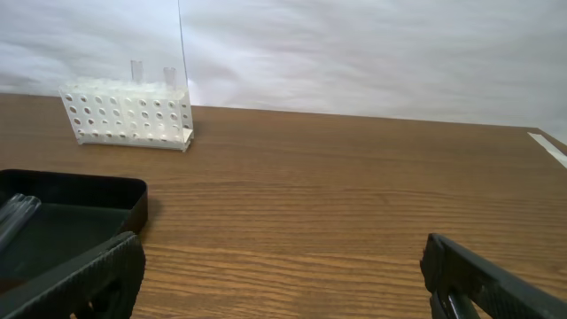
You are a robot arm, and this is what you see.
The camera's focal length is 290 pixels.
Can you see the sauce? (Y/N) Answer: N
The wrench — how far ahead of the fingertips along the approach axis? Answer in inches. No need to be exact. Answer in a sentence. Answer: I can't answer that: there isn't a wrench in the photo.
